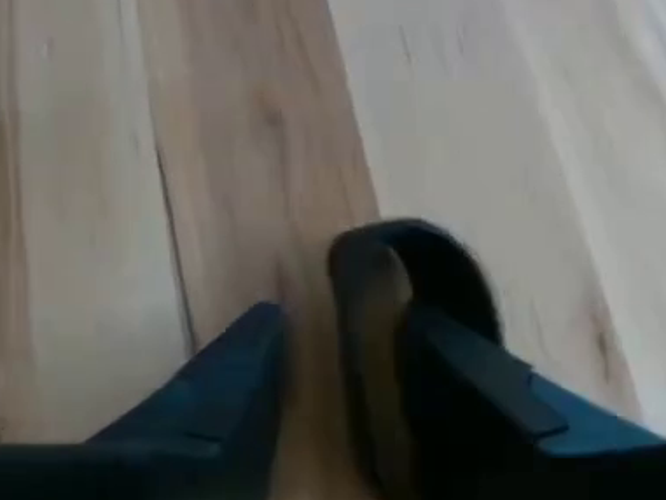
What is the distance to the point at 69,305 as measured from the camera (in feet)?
0.326

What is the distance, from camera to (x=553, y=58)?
0.130 metres

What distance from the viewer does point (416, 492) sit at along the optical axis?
0.095 meters

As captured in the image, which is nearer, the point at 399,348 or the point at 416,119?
the point at 399,348

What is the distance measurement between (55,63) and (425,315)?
87mm

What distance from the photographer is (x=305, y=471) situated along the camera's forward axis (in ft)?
0.326

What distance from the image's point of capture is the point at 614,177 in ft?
0.411

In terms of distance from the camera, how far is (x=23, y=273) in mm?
99

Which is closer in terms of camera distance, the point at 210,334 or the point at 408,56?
the point at 210,334

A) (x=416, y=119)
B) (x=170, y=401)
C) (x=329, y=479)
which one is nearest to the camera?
(x=170, y=401)

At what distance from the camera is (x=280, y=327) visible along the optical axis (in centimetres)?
9.3

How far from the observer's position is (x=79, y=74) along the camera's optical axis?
0.110 meters

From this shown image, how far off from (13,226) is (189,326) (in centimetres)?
3.8

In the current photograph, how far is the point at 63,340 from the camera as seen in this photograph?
0.321 ft

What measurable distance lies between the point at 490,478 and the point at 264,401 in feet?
0.098

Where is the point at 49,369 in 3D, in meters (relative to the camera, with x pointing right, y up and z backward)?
(-0.050, -0.021, -0.097)

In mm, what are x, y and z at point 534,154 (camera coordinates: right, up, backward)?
(43, 20, -123)

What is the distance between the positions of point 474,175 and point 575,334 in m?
0.037

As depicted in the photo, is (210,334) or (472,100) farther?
(472,100)

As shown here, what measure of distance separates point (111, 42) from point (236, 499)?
9.3 cm

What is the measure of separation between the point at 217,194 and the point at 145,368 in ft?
0.115

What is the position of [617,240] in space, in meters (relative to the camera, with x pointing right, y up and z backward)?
(0.059, 0.002, -0.122)

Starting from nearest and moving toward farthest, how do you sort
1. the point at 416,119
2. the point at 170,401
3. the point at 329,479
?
the point at 170,401
the point at 329,479
the point at 416,119
